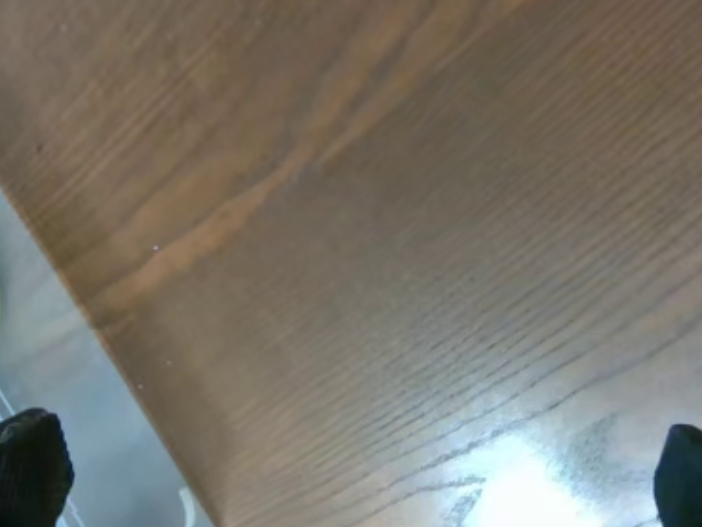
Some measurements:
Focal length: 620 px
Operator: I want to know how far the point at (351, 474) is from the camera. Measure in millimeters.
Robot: Roughly 343 mm.
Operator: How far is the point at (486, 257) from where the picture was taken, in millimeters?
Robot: About 300 mm from the camera.
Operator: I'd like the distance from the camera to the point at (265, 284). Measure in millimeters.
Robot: 335 mm, roughly.
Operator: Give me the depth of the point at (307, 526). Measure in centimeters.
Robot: That's 35.7 cm.
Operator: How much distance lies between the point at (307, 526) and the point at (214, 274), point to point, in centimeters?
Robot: Best guess: 15.3 cm.
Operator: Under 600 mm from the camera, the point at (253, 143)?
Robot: yes
